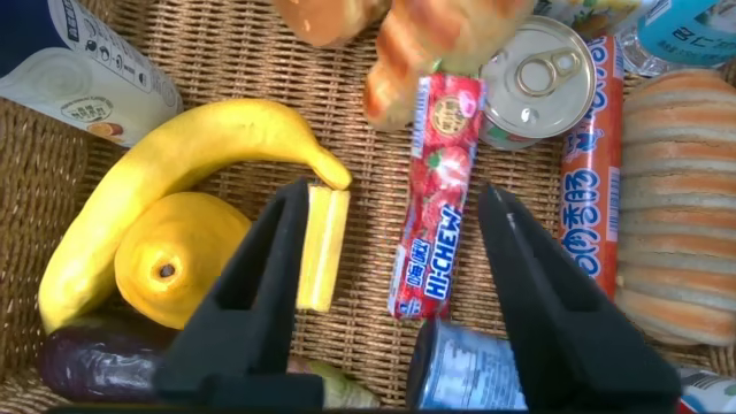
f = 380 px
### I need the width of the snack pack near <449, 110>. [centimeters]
The width across the snack pack near <449, 110> works out to 2.6 cm.

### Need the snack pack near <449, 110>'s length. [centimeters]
The longest measurement of the snack pack near <449, 110> is around 12.0 cm.

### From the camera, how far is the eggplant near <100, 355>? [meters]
The eggplant near <100, 355> has a depth from the camera of 0.179 m.

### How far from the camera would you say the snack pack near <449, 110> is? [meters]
The depth of the snack pack near <449, 110> is 0.172 m.

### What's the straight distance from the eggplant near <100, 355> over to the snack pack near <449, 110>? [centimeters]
The distance separating the eggplant near <100, 355> and the snack pack near <449, 110> is roughly 20.3 cm.

